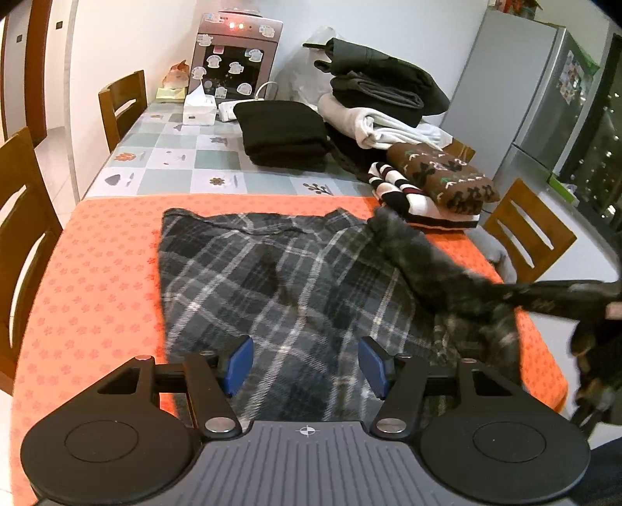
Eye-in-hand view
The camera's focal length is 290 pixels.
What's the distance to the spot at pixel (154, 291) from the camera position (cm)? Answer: ~29.7 centimetres
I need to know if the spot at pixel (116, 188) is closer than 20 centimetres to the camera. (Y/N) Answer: N
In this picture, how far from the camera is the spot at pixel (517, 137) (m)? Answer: ~0.992 metres
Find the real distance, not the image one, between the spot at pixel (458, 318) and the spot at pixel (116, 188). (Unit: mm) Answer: ~564 millimetres
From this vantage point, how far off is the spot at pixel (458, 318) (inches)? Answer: ~12.7 inches
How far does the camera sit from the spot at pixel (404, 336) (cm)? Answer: ~32.7 centimetres
